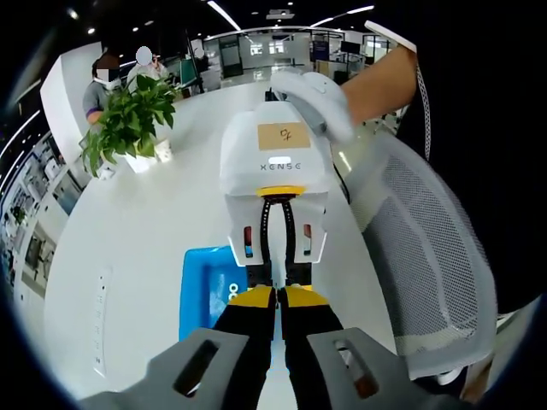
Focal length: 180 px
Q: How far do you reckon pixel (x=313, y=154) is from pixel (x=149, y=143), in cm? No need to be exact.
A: 55
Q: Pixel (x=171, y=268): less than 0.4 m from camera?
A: Yes
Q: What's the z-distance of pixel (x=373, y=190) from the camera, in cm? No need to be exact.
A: 34
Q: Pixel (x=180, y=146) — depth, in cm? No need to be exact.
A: 61
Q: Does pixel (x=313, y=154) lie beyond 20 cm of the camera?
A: No
